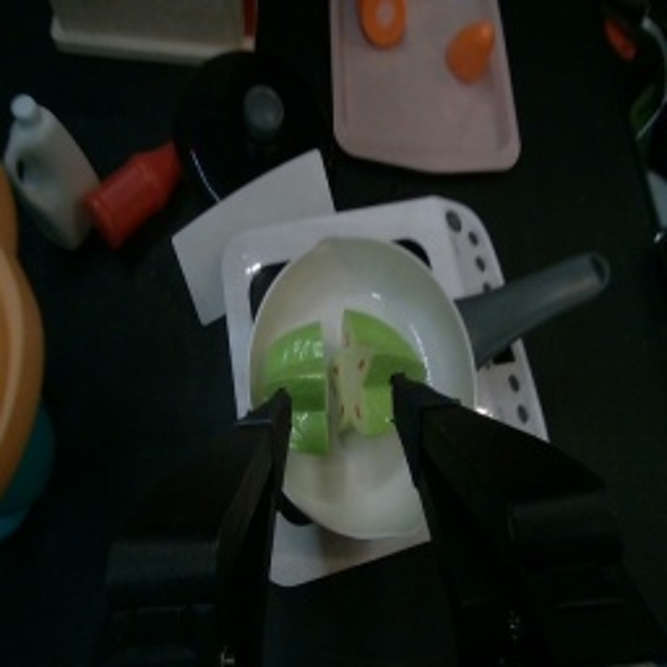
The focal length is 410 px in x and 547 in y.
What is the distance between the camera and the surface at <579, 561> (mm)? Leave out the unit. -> 72
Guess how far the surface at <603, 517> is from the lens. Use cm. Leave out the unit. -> 7.2
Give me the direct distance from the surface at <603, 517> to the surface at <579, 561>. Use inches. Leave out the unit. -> 0.3
